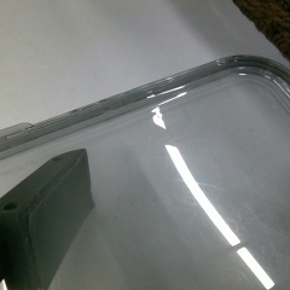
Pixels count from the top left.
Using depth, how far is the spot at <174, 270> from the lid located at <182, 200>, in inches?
1.0 in or so.
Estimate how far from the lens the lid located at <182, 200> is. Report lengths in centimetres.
Close to 10.5 cm.
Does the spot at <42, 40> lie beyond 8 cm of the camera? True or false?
True
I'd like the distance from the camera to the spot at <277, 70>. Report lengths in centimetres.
Looks like 12.7 cm.
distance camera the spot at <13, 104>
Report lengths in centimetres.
14.2 cm or so.
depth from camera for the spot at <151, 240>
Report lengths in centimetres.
It's 9.9 cm away.
